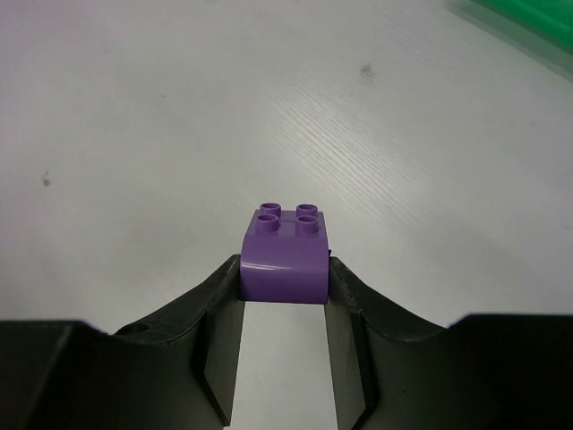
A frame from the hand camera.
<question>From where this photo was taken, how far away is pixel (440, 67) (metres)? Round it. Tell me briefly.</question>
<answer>In camera coordinates, pixel (440, 67) has a depth of 0.30 m.</answer>
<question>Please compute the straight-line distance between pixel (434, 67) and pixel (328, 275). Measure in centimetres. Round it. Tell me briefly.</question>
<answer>Pixel (434, 67) and pixel (328, 275) are 26 cm apart.</answer>
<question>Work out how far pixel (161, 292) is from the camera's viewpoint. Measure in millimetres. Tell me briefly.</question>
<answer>The distance between the lens and pixel (161, 292) is 324 mm.</answer>
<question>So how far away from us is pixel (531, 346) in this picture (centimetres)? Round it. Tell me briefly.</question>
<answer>The distance between the lens and pixel (531, 346) is 3 cm.</answer>
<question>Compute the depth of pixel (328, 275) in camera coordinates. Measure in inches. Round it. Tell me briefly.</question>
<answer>The depth of pixel (328, 275) is 5 in.</answer>
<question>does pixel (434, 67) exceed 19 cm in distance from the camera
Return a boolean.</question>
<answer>true</answer>
